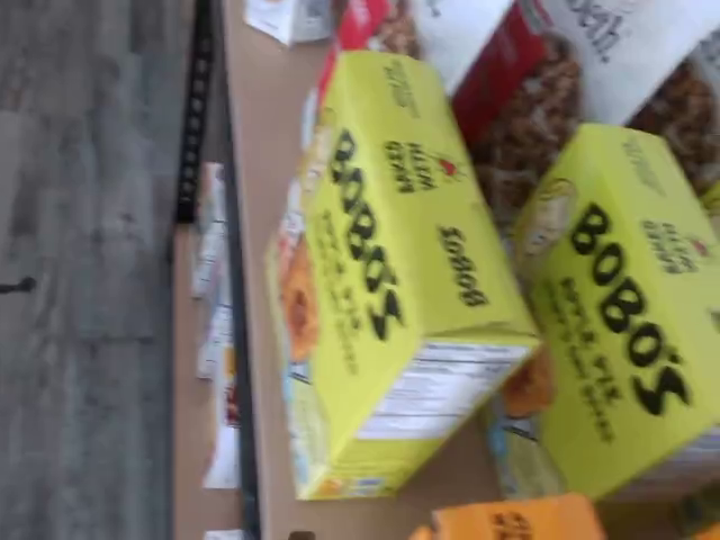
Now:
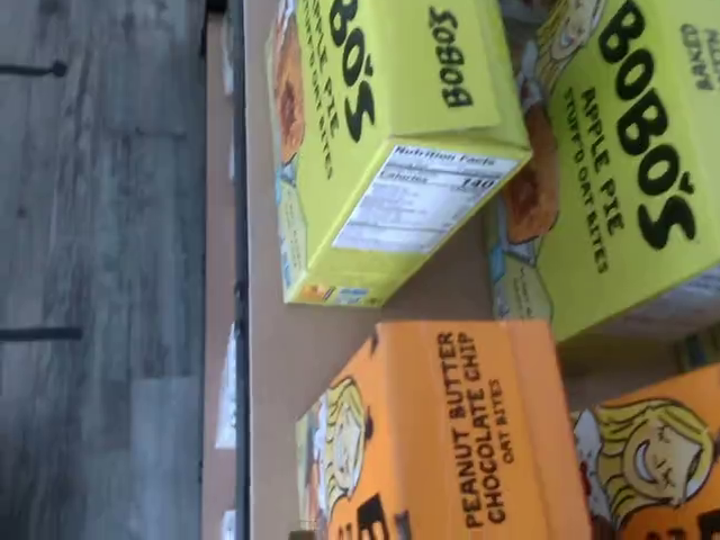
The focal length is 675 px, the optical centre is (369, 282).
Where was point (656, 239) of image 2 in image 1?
[653, 406]
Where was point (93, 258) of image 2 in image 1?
[56, 472]
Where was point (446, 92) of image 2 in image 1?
[463, 294]
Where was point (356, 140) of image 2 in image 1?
[383, 339]
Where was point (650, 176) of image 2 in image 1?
[637, 350]
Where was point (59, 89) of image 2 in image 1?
[26, 303]
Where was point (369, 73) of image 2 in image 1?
[394, 283]
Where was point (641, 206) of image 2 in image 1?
[634, 377]
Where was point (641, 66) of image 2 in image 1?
[613, 258]
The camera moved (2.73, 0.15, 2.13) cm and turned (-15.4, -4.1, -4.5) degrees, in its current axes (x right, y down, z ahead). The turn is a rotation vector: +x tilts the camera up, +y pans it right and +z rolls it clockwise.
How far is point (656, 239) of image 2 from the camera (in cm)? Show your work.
Same point in image 1: (653, 406)
Lens distortion: small
Without the rotation = (653, 406) rotated by (15.4, 4.1, 4.5) degrees = (703, 248)
Shift in x = 703 - 656 = 47 px
Pixels from centre = 703 - 369 = 334 px
Depth = (focal length * move right - pixels from centre * move ahead) / shift = (675 * 2.73 - 334 * 2.13) / 47 = (1842.75 - 711.42) / 47 = 1131.33 / 47 = 24.1 cm
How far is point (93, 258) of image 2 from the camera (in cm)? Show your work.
Same point in image 1: (56, 472)
Lens distortion: small
Without the rotation = (56, 472) rotated by (15.4, 4.1, 4.5) degrees = (116, 262)
Shift in x = 116 - 93 = 23 px
Pixels from centre = 116 - 369 = -253 px
Depth = (focal length * move right - pixels from centre * move ahead) / shift = (675 * 2.73 - (-253) * 2.13) / 23 = (1842.75 - (-538.89)) / 23 = 2381.64 / 23 = 103.5 cm
